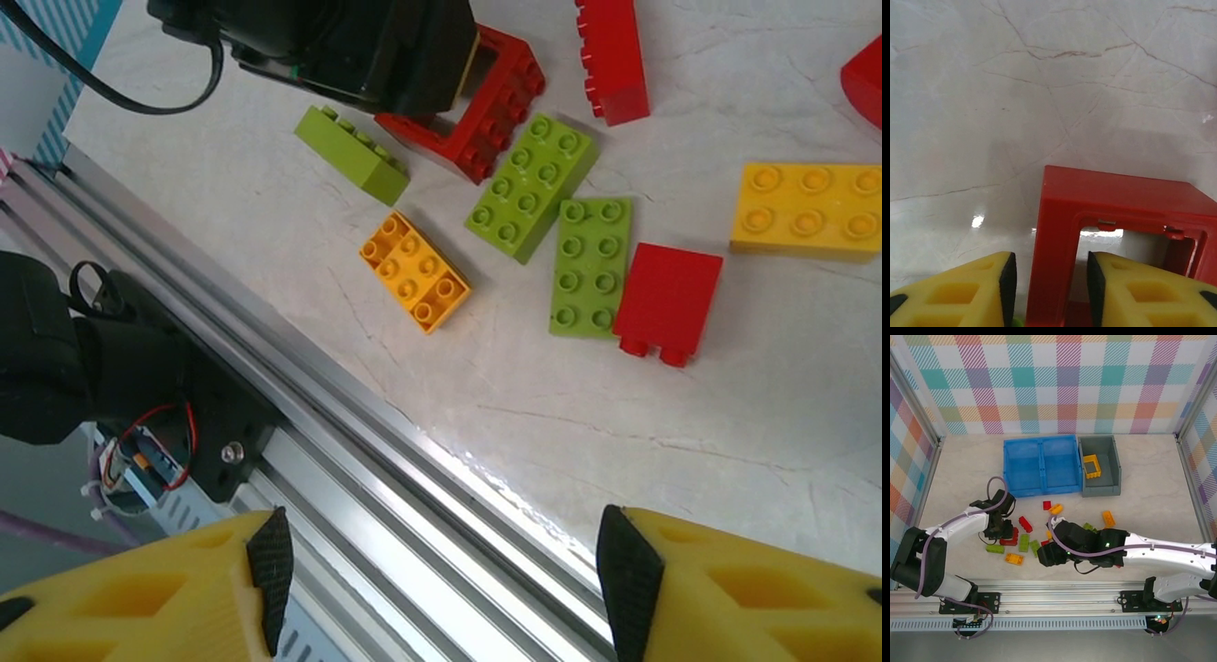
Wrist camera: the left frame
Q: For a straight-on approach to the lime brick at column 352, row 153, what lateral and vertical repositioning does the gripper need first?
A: left: 46 mm and up: 32 mm
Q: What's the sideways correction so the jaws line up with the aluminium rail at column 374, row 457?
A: left: 35 mm
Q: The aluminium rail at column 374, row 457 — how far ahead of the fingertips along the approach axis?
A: 167 mm
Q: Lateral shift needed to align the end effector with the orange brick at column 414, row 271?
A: left: 12 mm
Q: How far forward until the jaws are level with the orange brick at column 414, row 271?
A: 190 mm
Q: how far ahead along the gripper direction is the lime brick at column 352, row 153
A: 228 mm
